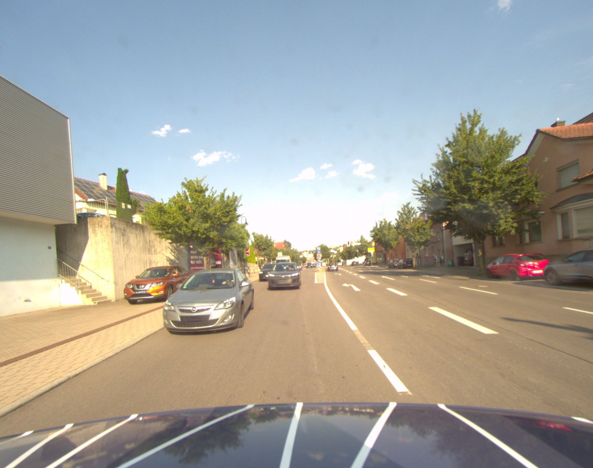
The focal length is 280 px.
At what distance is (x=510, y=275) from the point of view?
1498 centimetres

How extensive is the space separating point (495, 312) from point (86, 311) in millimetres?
15283

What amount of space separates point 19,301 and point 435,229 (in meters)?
39.5

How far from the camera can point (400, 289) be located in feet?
46.4

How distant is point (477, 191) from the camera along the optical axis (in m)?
16.6

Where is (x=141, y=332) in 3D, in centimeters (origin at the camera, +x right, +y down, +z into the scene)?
(-397, 254, 684)

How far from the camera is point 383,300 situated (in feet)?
35.3

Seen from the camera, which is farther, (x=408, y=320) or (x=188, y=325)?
(x=408, y=320)

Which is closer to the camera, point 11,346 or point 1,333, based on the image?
point 11,346

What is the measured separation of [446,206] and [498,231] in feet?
13.1

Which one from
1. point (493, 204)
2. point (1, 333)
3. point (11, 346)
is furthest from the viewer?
point (493, 204)

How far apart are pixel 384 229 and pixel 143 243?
4097 cm

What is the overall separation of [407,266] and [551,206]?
2217 centimetres

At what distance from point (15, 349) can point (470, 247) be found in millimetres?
35624

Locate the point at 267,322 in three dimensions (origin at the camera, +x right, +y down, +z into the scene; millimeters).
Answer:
(-837, 2545, 7636)

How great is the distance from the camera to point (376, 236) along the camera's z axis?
49637mm

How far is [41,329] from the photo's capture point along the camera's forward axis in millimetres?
8001

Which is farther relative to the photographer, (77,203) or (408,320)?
(77,203)

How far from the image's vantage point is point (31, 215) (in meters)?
11.5

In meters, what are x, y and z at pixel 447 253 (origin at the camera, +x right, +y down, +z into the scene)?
(18.52, 2.46, 33.51)

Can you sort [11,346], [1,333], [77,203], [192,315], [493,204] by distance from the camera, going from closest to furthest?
[192,315] → [11,346] → [1,333] → [77,203] → [493,204]

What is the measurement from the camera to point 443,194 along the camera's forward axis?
18860 mm

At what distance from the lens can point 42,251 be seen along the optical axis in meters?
12.7
